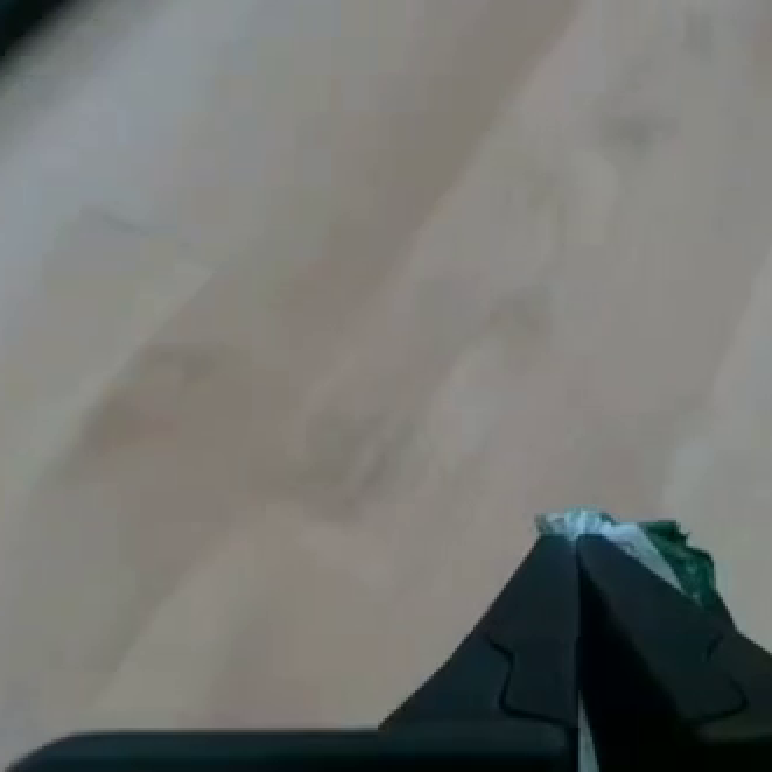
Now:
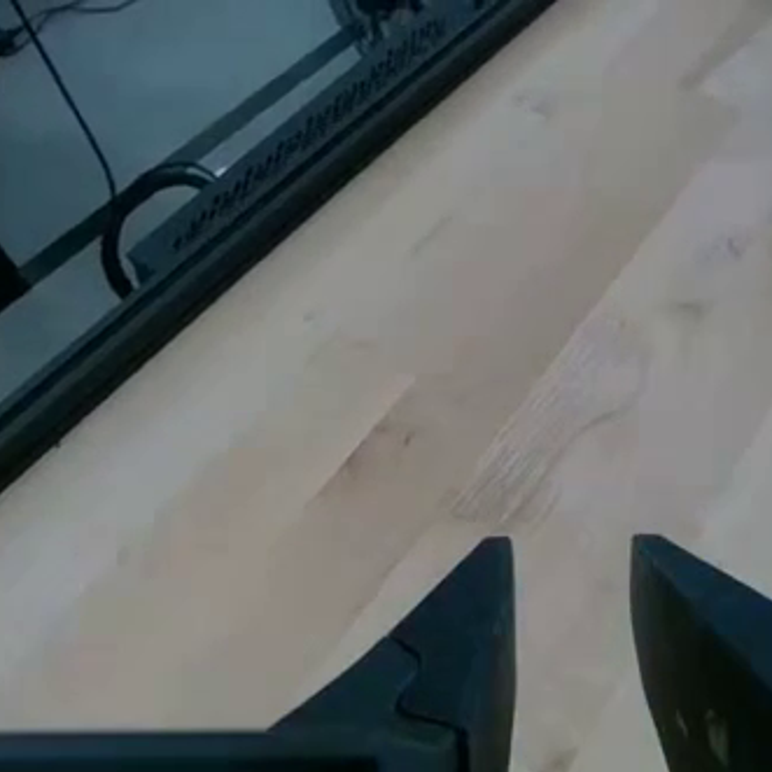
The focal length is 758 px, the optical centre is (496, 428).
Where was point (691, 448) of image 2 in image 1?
[642, 346]
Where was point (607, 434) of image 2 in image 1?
[511, 334]
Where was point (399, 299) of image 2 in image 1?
[188, 149]
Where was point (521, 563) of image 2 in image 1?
[381, 554]
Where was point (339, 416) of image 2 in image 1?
[91, 339]
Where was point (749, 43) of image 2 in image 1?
out of view
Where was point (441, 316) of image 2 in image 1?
[252, 169]
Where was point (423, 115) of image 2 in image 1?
out of view
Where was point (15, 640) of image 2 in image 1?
out of view
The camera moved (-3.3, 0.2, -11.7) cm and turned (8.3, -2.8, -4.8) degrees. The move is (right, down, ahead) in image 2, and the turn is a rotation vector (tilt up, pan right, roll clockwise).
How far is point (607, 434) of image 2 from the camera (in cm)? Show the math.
Same point in image 1: (511, 334)
Lens distortion: small
Without the rotation = (511, 334) rotated by (-8.3, 2.8, 4.8) degrees = (551, 447)
Disparity in x = 551 - 607 = -56 px
Pixels from centre = 551 - 496 = 55 px
Depth = (focal length · move right - pixels from centre · move ahead) / disparity = (758 · (-3.3) - 55 · (-11.7)) / (-56) = (-2501.4 - (-643.5)) / (-56) = -1857.9 / (-56) = 33.2 cm
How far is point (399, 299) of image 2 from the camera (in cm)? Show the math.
Same point in image 1: (188, 149)
Lens distortion: small
Without the rotation = (188, 149) rotated by (-8.3, 2.8, 4.8) degrees = (261, 250)
Disparity in x = 261 - 399 = -138 px
Pixels from centre = 261 - 496 = -235 px
Depth = (focal length · move right - pixels from centre · move ahead) / disparity = (758 · (-3.3) - (-235) · (-11.7)) / (-138) = (-2501.4 - 2749.5) / (-138) = -5250.9 / (-138) = 38.0 cm
